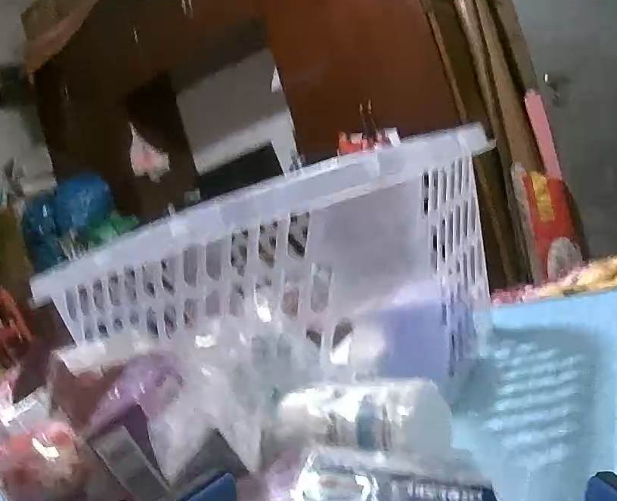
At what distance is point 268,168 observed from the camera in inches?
122.63

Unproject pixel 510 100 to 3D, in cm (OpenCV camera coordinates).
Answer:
(91.8, -73.3, 248.4)

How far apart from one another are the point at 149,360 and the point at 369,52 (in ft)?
7.792

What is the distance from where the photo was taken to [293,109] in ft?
8.780

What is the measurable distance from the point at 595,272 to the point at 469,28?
1830 mm

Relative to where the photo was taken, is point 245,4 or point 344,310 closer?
point 344,310

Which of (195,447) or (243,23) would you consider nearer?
(195,447)

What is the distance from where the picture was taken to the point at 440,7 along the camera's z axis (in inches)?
93.45

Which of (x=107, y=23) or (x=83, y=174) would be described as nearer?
(x=107, y=23)

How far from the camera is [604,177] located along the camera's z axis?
2324 mm

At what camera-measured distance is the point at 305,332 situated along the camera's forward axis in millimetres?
256

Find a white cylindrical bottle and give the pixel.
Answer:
(366,412)

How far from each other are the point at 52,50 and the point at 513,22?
284.9cm

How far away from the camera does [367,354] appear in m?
0.246

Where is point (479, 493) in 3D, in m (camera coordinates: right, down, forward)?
(0.047, 0.068, 0.143)

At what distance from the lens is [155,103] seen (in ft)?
11.412

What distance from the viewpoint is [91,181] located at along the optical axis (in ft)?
10.664

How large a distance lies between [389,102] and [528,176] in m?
0.706
